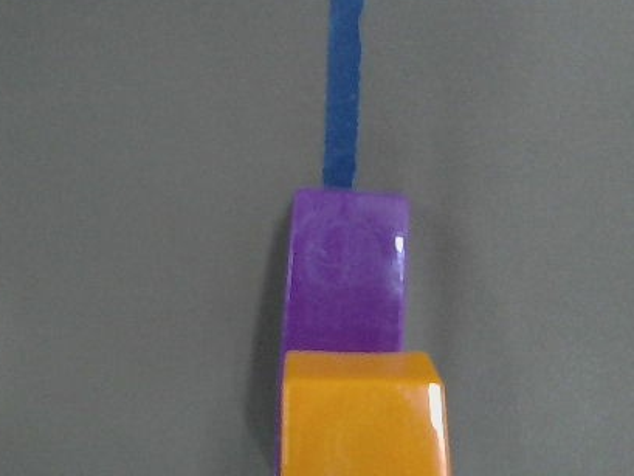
The range from the camera to the stud near (348, 251) is 0.19 meters.
The camera sees the spot at (124, 56) at a depth of 0.21 meters.
The z-distance from the camera to the spot at (275, 445) is 0.22 meters.
